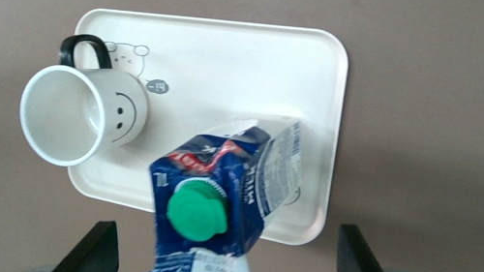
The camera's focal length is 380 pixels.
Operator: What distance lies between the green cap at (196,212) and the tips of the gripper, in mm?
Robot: 42 mm.
